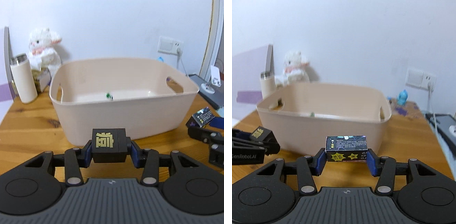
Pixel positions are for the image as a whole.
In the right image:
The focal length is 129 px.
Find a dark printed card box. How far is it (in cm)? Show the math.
Position in the image: (346, 148)
Edges: (325, 149), (367, 148)
Span in pixels = √((367 - 325)² + (149 - 148)²) = 42 px
True span ≈ 4.4 cm
Distance from the camera = focal length × true span / span in pixels = 129 × 4.4 / 42 = 13.5 cm
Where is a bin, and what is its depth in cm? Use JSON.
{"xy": [330, 131], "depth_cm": 22.1}
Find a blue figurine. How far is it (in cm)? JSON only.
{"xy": [402, 98], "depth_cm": 56.3}
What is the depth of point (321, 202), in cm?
4.8
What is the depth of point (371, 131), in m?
0.216
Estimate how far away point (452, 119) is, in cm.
55.3
